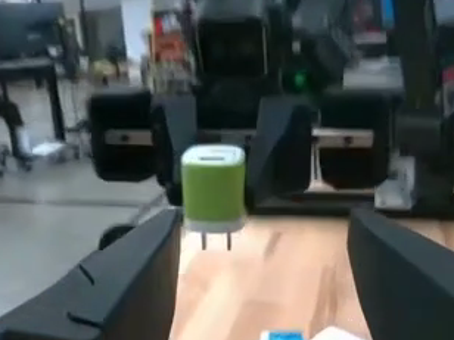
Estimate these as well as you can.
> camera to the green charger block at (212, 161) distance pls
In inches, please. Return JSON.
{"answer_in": 8.2}
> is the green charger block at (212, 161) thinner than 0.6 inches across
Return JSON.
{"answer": false}
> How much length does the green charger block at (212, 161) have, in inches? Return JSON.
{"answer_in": 1.6}
